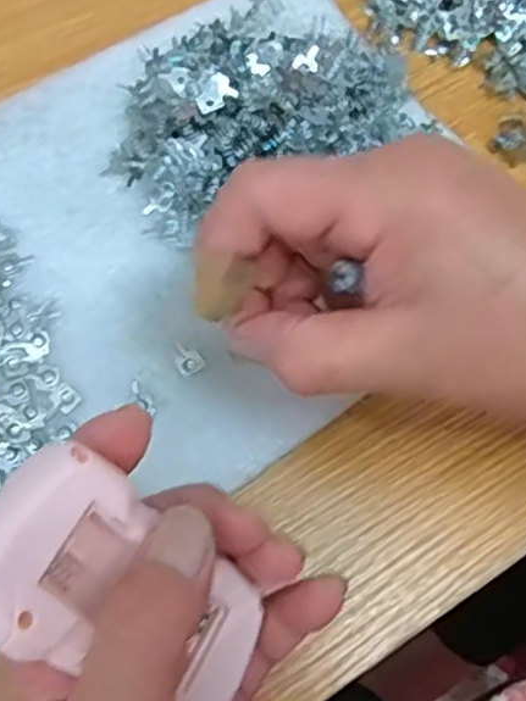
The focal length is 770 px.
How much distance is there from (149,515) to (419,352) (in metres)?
0.088

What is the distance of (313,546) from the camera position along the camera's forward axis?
0.279m

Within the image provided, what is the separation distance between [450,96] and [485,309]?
198 mm

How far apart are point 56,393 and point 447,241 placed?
0.148 m

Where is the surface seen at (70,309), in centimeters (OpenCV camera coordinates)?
(-7.4, -1.6, 28.7)

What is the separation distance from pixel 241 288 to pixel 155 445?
0.073m

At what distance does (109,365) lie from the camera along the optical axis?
0.283 metres

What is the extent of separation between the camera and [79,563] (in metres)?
0.205

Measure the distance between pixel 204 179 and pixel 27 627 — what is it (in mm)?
179

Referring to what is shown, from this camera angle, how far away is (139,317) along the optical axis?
291 millimetres

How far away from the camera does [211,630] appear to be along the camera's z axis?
0.218 metres

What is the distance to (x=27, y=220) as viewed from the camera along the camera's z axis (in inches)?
11.66

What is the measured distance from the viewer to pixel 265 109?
302 mm

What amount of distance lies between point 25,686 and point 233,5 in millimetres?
292

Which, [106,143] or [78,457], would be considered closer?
[78,457]

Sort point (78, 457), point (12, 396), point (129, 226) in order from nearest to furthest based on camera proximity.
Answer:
point (78, 457), point (12, 396), point (129, 226)

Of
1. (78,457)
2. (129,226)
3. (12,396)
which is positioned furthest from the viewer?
(129,226)

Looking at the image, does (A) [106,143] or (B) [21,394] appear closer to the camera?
(B) [21,394]

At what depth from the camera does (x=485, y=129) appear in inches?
14.10

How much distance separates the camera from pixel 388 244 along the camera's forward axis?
0.209m

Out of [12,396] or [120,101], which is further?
[120,101]

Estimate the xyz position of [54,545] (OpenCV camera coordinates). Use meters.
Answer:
(-0.053, 0.049, 0.191)

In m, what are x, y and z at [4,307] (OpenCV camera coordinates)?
(-0.098, -0.016, 0.280)
